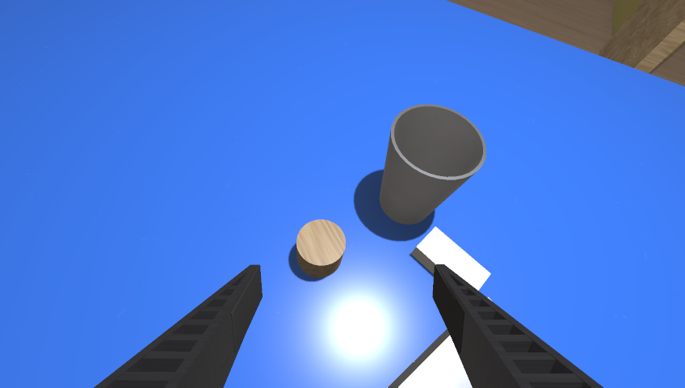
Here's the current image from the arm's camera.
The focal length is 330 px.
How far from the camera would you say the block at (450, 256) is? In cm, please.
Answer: It's 33.7 cm away.
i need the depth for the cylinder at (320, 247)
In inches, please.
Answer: Maybe 12.1 in.
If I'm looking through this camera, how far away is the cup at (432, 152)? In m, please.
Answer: About 0.357 m.
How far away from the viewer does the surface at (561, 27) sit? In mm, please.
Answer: That's 1898 mm.
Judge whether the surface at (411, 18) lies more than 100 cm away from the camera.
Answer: nope
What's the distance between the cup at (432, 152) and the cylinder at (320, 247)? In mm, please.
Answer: Somewhere around 161 mm.
